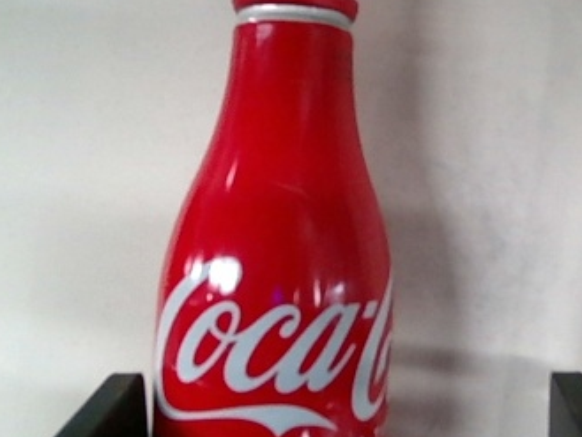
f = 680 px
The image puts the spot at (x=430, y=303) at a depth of 0.180 metres.
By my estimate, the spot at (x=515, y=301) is 0.172 metres from the camera.
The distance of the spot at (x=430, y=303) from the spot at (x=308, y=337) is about 0.056 metres.
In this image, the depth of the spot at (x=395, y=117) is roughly 0.182 metres.
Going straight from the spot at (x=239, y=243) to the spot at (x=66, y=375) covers 0.114 metres.
